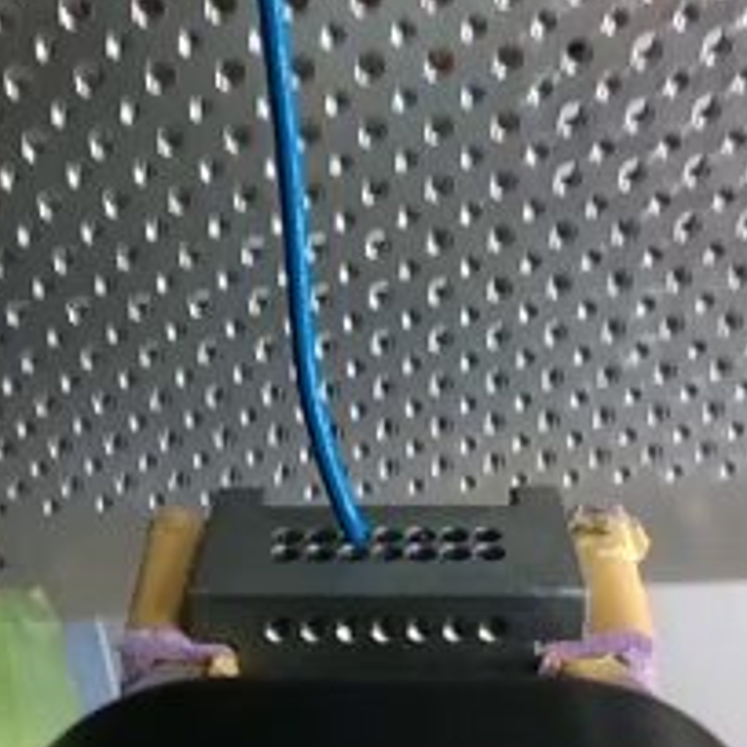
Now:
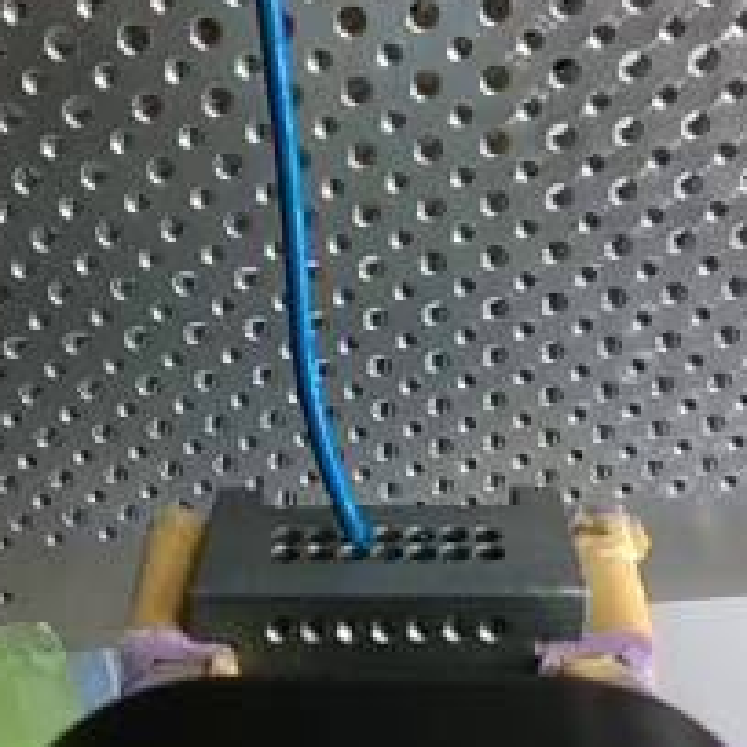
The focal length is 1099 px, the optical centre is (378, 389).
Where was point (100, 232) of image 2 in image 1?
[108, 201]
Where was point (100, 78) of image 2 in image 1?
[112, 44]
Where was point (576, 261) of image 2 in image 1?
[583, 244]
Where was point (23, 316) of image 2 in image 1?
[27, 283]
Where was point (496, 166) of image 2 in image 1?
[505, 148]
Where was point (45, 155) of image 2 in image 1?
[55, 123]
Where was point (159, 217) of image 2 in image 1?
[166, 187]
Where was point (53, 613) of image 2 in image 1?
[47, 579]
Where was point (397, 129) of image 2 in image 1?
[408, 108]
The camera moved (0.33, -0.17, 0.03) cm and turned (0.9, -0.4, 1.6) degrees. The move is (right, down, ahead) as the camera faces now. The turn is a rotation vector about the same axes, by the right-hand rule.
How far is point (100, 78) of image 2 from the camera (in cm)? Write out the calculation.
Match in image 1: (112, 44)
Lens distortion: small
Corrected for the turn = (112, 44) rotated by (-0.9, 0.4, -1.6) degrees = (112, 71)
Parallax in x = 112 − 100 = 12 px
Pixels from centre = 112 − 378 = -266 px
Depth = (focal length × move right − pixels from centre × move ahead) / parallax = (1099 × 0.33 − (-266) × 0.03) / 12 = (362.67 − (-7.98)) / 12 = 370.65 / 12 = 30.9 cm
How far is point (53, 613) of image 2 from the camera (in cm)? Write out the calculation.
Match in image 1: (47, 579)
Lens distortion: small
Corrected for the turn = (47, 579) rotated by (-0.9, 0.4, -1.6) degrees = (60, 605)
Parallax in y = 605 − 613 = -8 px, too small to triangulate
Estimated depth ≈ 44.7 cm
